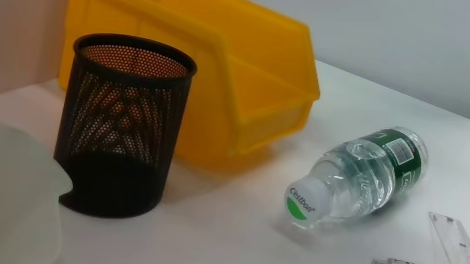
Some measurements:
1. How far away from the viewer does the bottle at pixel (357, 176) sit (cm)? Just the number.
47.2
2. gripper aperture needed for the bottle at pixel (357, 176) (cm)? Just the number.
5.7
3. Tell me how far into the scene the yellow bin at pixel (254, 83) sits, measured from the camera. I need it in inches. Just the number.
23.6
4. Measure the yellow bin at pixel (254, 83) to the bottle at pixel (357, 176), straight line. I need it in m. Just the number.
0.171
